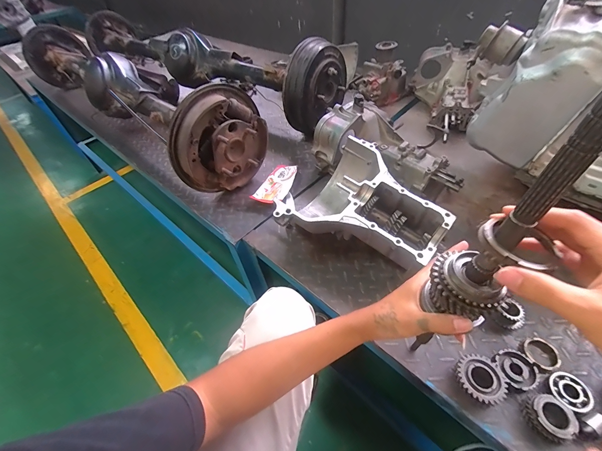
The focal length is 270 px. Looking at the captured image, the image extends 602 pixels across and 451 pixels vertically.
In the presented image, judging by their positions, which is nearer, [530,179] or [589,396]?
[589,396]

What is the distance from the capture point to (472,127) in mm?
627

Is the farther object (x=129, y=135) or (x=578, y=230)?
(x=129, y=135)

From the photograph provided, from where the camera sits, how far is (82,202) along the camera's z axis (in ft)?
7.20

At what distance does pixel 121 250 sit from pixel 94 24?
1.39 meters

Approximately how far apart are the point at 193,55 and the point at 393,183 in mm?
1062

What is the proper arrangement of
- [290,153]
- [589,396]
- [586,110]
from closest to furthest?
[589,396] → [586,110] → [290,153]

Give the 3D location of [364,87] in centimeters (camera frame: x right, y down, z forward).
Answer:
(23.3, -50.6, 100.1)

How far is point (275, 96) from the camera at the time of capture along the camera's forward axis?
49.02 inches

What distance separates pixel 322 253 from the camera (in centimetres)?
61.3

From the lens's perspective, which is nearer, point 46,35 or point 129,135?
point 129,135

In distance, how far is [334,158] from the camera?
719 mm

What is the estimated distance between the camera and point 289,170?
79.4 centimetres

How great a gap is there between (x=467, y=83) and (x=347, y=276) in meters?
0.81

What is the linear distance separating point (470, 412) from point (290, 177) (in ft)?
2.03

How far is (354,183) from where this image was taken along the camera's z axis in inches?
22.76

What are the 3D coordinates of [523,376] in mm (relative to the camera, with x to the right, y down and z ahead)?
(339, 231, 416)

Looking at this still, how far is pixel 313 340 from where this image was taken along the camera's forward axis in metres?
0.39

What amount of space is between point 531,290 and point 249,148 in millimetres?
643

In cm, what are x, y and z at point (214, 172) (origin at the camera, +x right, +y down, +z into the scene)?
(-22.2, -13.7, 70.1)

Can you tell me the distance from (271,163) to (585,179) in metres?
0.73

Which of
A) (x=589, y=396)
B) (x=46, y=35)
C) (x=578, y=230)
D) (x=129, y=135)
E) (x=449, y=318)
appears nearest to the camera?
(x=578, y=230)

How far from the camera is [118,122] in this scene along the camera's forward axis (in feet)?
4.39
